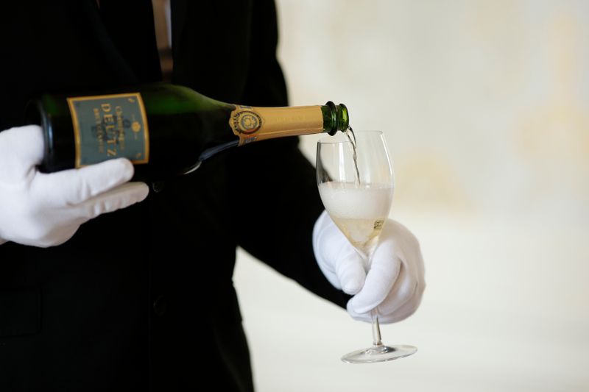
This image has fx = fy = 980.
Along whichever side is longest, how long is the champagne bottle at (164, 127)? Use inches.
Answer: Around 11.1 inches
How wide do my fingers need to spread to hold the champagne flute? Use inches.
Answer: Around 2.4 inches
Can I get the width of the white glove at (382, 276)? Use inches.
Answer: Around 4.0 inches
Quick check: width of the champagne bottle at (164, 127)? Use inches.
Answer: Around 3.3 inches
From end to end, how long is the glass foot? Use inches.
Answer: Around 2.9 inches
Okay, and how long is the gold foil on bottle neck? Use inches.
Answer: Around 3.4 inches
